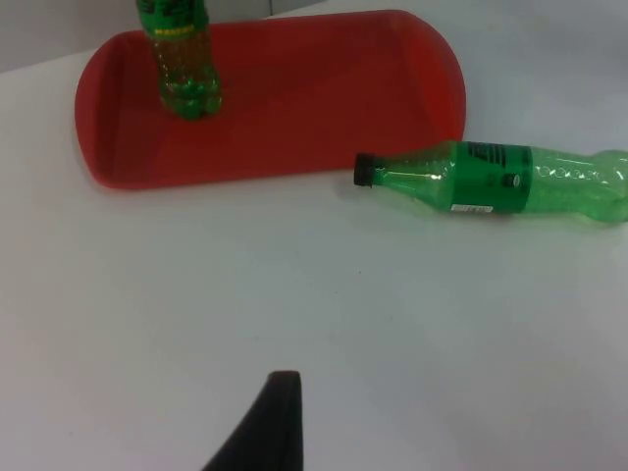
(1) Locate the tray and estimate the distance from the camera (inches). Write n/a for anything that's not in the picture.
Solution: (324, 98), 24.8in
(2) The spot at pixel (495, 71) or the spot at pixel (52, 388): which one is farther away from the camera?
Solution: spot at pixel (495, 71)
